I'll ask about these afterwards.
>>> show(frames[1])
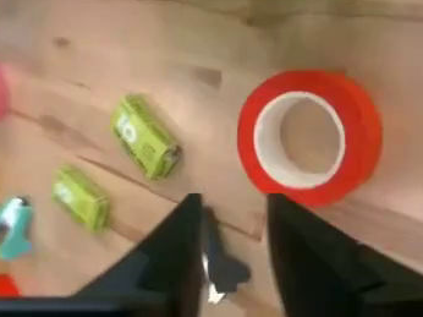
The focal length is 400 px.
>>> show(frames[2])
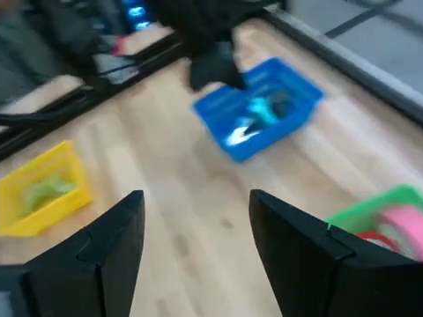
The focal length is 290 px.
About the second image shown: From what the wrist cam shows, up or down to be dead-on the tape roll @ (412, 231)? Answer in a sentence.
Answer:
In the camera picture, the jaws need to travel toward the tape roll @ (412, 231) by going down.
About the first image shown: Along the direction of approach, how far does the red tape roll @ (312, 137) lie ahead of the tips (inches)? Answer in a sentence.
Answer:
In the gripper's forward direction, the gap from the tips to the red tape roll @ (312, 137) measures 4 in.
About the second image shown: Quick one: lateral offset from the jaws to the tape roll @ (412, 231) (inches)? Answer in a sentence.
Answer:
The off-center distance of the tape roll @ (412, 231) from the gripper centerline is 8 in right.
